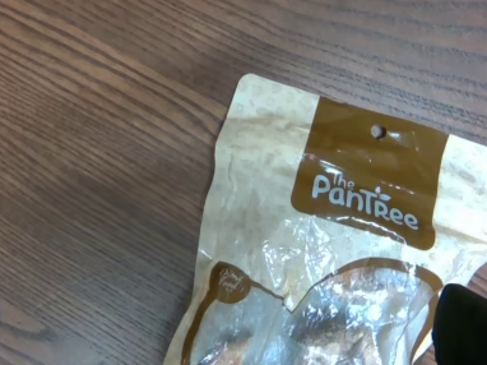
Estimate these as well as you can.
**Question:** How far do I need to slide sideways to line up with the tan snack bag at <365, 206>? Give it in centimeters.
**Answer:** For the tan snack bag at <365, 206>: 7.5 cm right.

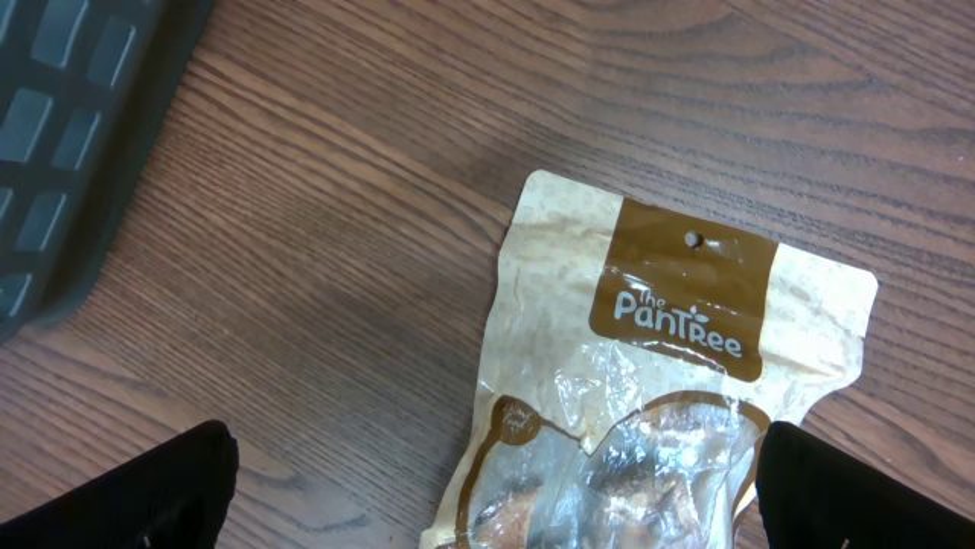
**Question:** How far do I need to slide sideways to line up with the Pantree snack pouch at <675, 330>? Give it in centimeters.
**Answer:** For the Pantree snack pouch at <675, 330>: 7.6 cm right.

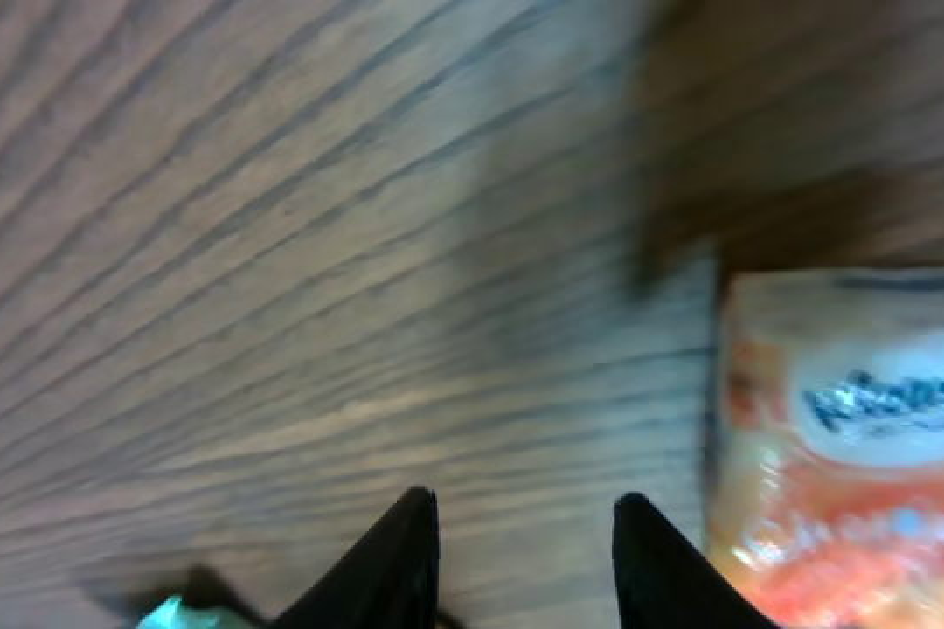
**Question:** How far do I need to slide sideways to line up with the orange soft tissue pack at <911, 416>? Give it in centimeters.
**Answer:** For the orange soft tissue pack at <911, 416>: 6.2 cm right.

